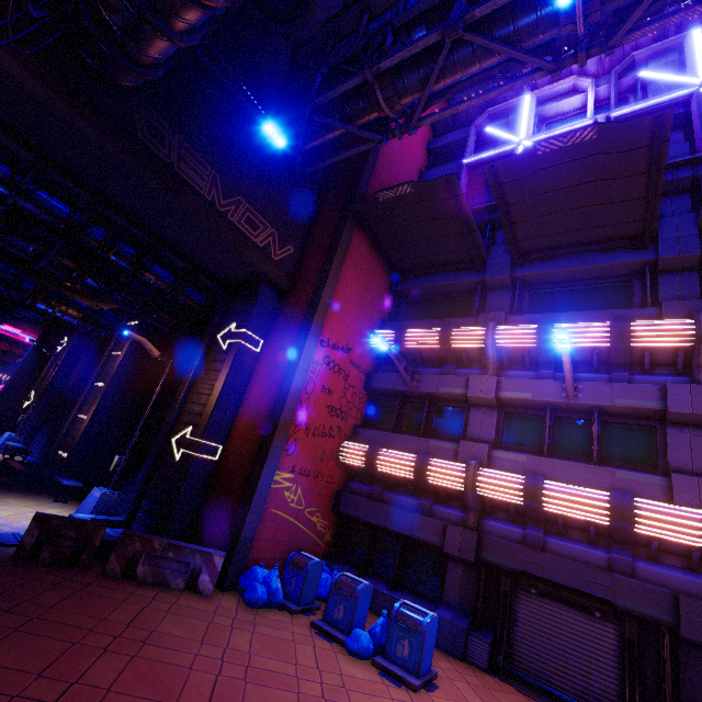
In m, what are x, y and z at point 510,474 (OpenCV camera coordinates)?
(4.40, 3.41, 9.69)

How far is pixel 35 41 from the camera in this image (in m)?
7.48

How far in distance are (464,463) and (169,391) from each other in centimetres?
1187

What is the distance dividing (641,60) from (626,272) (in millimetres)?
9601

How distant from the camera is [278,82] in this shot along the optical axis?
1366 centimetres

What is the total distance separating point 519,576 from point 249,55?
61.3ft

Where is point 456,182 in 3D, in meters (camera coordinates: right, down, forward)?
(3.29, -5.24, 10.92)

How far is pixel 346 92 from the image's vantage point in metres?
11.1

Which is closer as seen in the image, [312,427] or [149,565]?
[149,565]

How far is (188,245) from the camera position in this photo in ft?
39.8

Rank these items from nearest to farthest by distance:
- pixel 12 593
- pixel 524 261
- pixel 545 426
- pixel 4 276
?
pixel 12 593 < pixel 545 426 < pixel 524 261 < pixel 4 276

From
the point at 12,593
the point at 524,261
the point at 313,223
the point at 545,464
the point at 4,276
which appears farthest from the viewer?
the point at 4,276

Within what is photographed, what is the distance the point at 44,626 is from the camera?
18.2 ft

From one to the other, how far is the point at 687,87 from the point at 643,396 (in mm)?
11104

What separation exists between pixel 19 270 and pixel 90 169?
33.8ft

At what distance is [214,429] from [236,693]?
700 centimetres

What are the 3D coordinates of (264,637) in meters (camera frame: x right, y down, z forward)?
(-1.76, 5.86, 7.17)

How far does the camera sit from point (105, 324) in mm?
20219

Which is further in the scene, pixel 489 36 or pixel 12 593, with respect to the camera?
pixel 489 36

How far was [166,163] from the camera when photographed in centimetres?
968

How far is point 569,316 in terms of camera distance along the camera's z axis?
1113 cm

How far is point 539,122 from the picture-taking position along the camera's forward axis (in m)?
16.1
